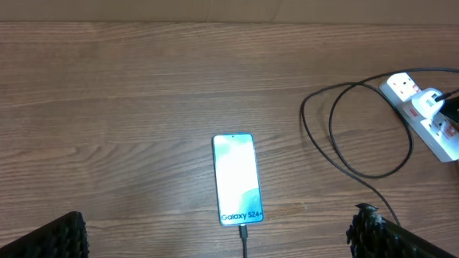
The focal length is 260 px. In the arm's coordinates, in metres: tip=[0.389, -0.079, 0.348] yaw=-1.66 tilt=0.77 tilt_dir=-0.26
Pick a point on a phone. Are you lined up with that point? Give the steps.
Phone: at (237, 182)
Where the gripper would land, going straight down: (174, 217)
Gap right in the picture ≈ 0.106 m
Gap up in the picture ≈ 0.059 m
Picture right, in the arm's axes = (cos(yaw), sin(yaw)) = (cos(-1.66), sin(-1.66)) = (-0.089, -0.996)
Picture up, in the arm's axes = (-sin(yaw), cos(yaw)) = (0.996, -0.089)
Move = gap right × picture right + gap up × picture up = 0.106 × (-0.089, -0.996) + 0.059 × (0.996, -0.089) = (0.049, -0.111) m
Target = tip + move = (0.389, -0.079) + (0.049, -0.111) = (0.438, -0.190) m
Length of the move = √(0.049² + (-0.111)²) = 0.121 m
Lined up (within 0.02 m)? 0.121 ≥ 0.02, so no
